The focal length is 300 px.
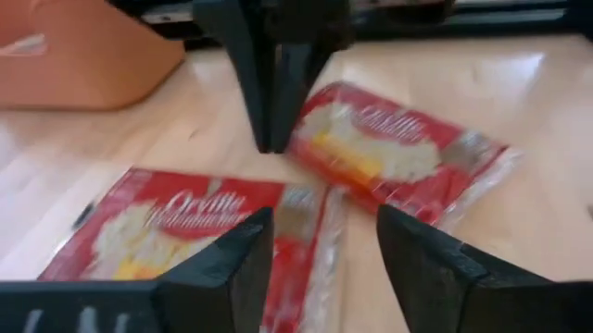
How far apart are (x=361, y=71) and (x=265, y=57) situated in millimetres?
211

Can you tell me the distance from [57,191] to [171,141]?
0.329ft

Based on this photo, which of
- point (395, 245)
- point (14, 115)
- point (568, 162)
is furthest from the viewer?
point (14, 115)

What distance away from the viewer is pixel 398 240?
0.09m

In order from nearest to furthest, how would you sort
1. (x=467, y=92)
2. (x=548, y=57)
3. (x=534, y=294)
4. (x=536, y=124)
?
(x=534, y=294), (x=536, y=124), (x=467, y=92), (x=548, y=57)

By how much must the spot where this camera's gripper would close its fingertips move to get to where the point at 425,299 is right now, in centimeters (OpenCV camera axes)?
(2.1, 1.3, -3.6)

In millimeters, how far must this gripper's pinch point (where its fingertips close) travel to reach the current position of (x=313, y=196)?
96

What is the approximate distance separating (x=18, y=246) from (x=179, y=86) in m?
0.22

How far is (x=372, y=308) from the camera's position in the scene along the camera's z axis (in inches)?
6.09

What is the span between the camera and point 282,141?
0.16 meters

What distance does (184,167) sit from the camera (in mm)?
254

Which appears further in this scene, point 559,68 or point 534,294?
point 559,68

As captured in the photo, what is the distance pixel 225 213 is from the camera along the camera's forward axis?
7.65 inches

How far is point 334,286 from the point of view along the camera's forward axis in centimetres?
16.5

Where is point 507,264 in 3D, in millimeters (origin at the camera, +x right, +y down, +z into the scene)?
(45, 21, 64)

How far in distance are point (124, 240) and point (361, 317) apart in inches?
5.87

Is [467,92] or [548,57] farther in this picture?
[548,57]

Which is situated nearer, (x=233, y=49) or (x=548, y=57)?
(x=233, y=49)

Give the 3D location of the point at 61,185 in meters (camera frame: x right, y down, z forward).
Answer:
(-0.204, 0.014, 0.255)

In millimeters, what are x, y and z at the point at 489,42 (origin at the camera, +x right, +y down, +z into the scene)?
(229, -153, 356)

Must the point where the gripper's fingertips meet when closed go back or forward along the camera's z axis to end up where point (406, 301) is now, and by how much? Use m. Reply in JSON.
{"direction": "back", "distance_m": 0.025}

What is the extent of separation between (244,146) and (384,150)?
0.12m

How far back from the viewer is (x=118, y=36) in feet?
0.96

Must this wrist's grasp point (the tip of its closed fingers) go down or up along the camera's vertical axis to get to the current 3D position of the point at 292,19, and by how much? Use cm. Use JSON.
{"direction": "up", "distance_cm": 8.9}

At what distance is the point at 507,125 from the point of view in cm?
24.7

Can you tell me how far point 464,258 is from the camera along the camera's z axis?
0.07 meters

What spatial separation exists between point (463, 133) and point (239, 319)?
0.21m
